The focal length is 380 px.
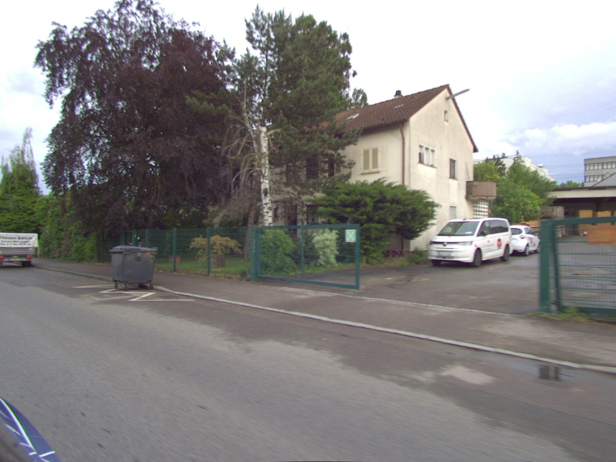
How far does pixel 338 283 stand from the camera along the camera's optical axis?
36.0 ft

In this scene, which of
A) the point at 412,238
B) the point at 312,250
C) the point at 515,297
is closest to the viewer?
the point at 515,297

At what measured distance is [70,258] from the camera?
78.5 feet

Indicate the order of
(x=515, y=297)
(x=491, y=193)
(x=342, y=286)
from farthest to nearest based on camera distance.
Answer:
(x=491, y=193)
(x=342, y=286)
(x=515, y=297)

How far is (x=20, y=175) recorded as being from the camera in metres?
35.6

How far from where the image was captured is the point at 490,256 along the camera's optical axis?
15513 millimetres

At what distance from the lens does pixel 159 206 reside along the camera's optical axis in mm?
18235

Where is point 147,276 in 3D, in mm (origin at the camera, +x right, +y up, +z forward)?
(-4847, -1334, 11814)

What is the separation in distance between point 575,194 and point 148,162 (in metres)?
40.5

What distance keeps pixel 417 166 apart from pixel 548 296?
12040mm

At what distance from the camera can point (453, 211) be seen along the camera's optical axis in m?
22.7

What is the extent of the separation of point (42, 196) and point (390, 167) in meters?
34.3

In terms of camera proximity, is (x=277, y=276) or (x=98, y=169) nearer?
(x=277, y=276)

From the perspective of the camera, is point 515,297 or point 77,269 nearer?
point 515,297

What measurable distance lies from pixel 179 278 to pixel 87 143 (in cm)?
1038

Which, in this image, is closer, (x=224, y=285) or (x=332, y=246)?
(x=224, y=285)

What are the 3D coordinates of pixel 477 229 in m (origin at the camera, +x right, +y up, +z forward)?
(7.24, 0.06, 16.14)

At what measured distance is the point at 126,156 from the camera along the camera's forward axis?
18.3 m

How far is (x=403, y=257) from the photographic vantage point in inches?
727

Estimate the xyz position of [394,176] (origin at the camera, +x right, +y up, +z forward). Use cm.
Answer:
(439, 265, 1919)

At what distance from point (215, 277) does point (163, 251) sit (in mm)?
10049

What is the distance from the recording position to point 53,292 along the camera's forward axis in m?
11.3

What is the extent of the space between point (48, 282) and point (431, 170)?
17.9 metres
